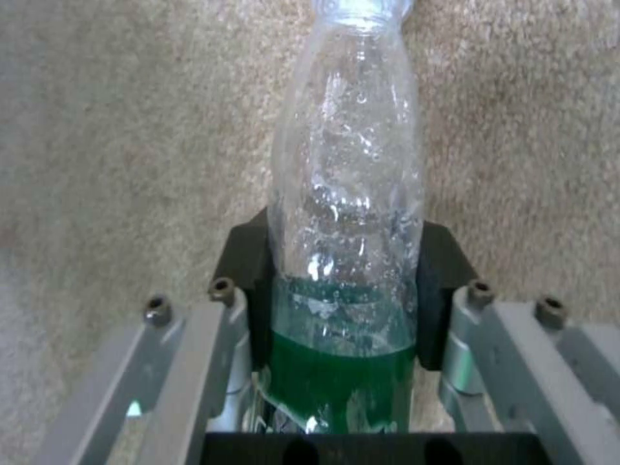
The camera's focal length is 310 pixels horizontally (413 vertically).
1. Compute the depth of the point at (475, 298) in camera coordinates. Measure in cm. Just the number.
8.4
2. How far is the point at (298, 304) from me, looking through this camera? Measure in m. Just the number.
0.096
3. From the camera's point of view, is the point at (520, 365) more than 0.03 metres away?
Yes.
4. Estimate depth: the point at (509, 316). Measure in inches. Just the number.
2.9
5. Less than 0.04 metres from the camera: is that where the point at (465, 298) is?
No.
